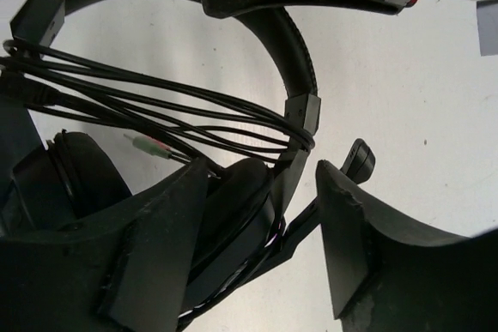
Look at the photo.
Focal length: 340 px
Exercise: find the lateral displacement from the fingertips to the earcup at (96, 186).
6.5 cm left
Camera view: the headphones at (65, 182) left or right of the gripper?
left
